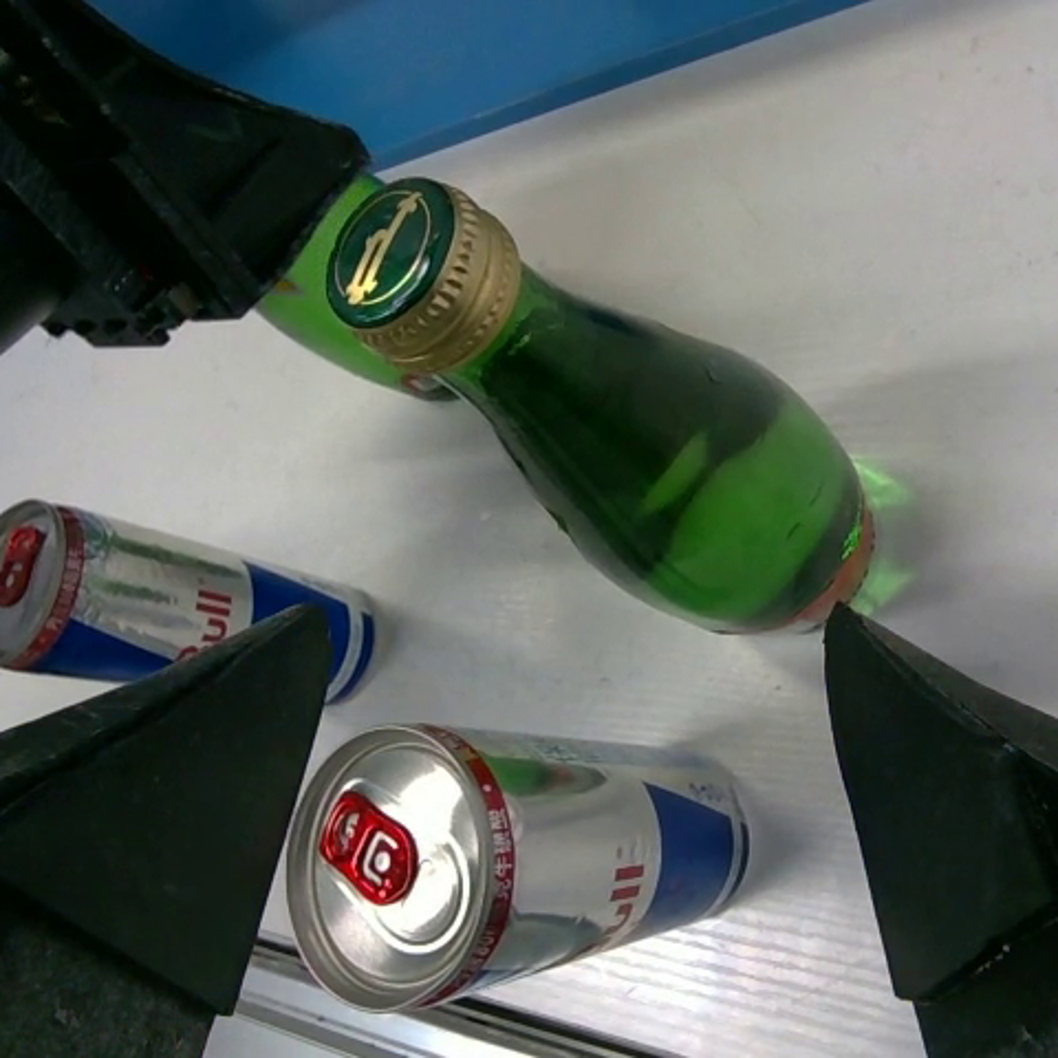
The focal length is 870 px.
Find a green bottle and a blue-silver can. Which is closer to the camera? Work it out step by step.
Green bottle: pixel (686, 472), depth ≈ 17.2 cm
Blue-silver can: pixel (73, 594), depth ≈ 25.3 cm
Compare the depths: 17.2 < 25.3
Closer to the camera: green bottle
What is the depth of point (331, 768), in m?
0.178
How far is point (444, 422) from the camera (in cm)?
37.3
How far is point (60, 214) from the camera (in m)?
0.214
